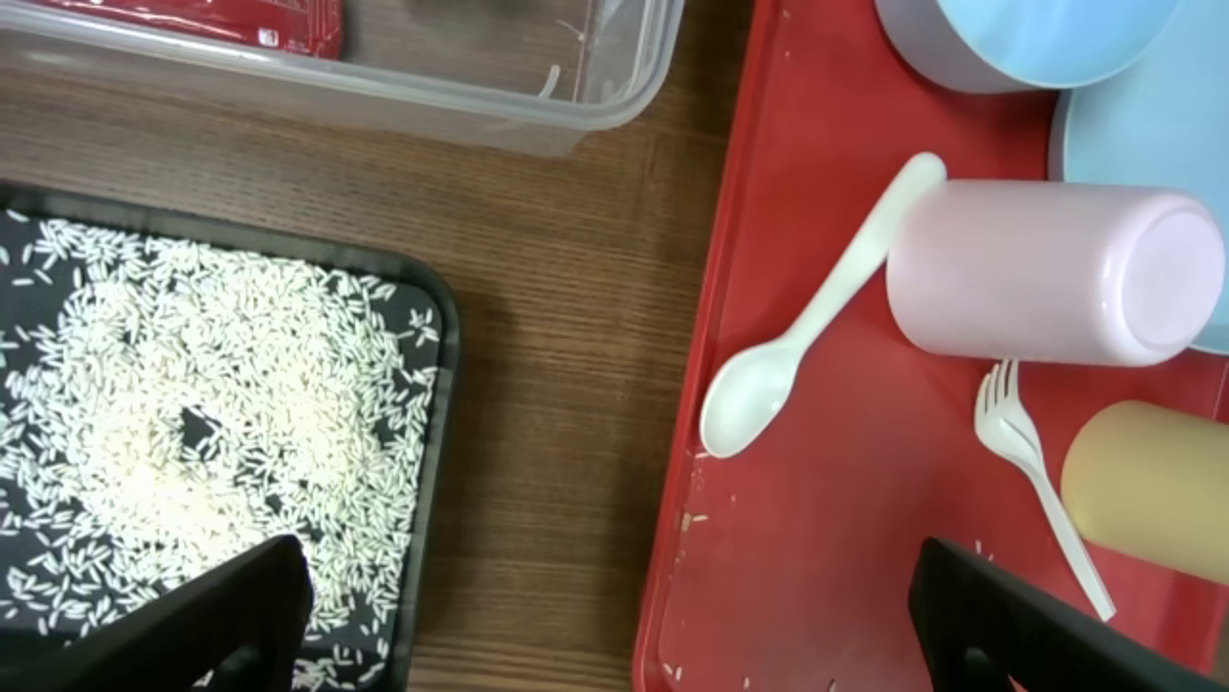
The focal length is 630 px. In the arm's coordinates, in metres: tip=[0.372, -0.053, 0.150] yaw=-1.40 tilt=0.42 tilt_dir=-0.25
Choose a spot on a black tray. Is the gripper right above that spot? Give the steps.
Black tray: at (41, 202)
Where the gripper would land: (541, 402)
Gap right in the image ~ -0.172 m
Gap up in the image ~ 0.074 m
Image right, in the arm's axes = (cos(yaw), sin(yaw)) = (cos(-1.40), sin(-1.40)) = (0.170, -0.985)
Image up, in the arm's axes = (-sin(yaw), cos(yaw)) = (0.985, 0.170)
Move = gap right * image right + gap up * image up = -0.172 * (0.170, -0.985) + 0.074 * (0.985, 0.170) = (0.044, 0.182) m
Target = tip + move = (0.372, -0.053) + (0.044, 0.182) = (0.416, 0.129) m
Length of the move = sqrt(0.044**2 + 0.182**2) = 0.187 m
Lined up (within 0.02 m)? 0.187 >= 0.02, so no
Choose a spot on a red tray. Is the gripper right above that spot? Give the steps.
Red tray: at (774, 614)
Where the gripper would land: (541, 402)
Gap right in the image ~ 0.105 m
Gap up in the image ~ -0.098 m
Image right, in the arm's axes = (cos(yaw), sin(yaw)) = (cos(-1.40), sin(-1.40)) = (0.170, -0.985)
Image up, in the arm's axes = (-sin(yaw), cos(yaw)) = (0.985, 0.170)
Move = gap right * image right + gap up * image up = 0.105 * (0.170, -0.985) + (-0.098) * (0.985, 0.170) = (-0.079, -0.120) m
Target = tip + move = (0.372, -0.053) + (-0.079, -0.120) = (0.293, -0.173) m
Length of the move = sqrt((-0.079)**2 + (-0.120)**2) = 0.144 m
Lined up (within 0.02 m)? 0.144 >= 0.02, so no
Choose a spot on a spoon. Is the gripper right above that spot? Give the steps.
Spoon: at (753, 383)
Where the gripper would land: (541, 402)
Gap right in the image ~ 0.089 m
Gap up in the image ~ 0.008 m
Image right, in the arm's axes = (cos(yaw), sin(yaw)) = (cos(-1.40), sin(-1.40)) = (0.170, -0.985)
Image up, in the arm's axes = (-sin(yaw), cos(yaw)) = (0.985, 0.170)
Move = gap right * image right + gap up * image up = 0.089 * (0.170, -0.985) + 0.008 * (0.985, 0.170) = (0.023, -0.086) m
Target = tip + move = (0.372, -0.053) + (0.023, -0.086) = (0.395, -0.139) m
Length of the move = sqrt(0.023**2 + (-0.086)**2) = 0.089 m
Lined up (within 0.02 m)? 0.089 >= 0.02, so no
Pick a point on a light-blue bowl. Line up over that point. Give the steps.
Light-blue bowl: at (1141, 125)
Where the gripper would land: (541, 402)
Gap right in the image ~ 0.277 m
Gap up in the image ~ 0.126 m
Image right, in the arm's axes = (cos(yaw), sin(yaw)) = (cos(-1.40), sin(-1.40)) = (0.170, -0.985)
Image up, in the arm's axes = (-sin(yaw), cos(yaw)) = (0.985, 0.170)
Move = gap right * image right + gap up * image up = 0.277 * (0.170, -0.985) + 0.126 * (0.985, 0.170) = (0.171, -0.251) m
Target = tip + move = (0.372, -0.053) + (0.171, -0.251) = (0.543, -0.304) m
Length of the move = sqrt(0.171**2 + (-0.251)**2) = 0.304 m
Lined up to begin with (within 0.02 m)? 0.304 >= 0.02, so no
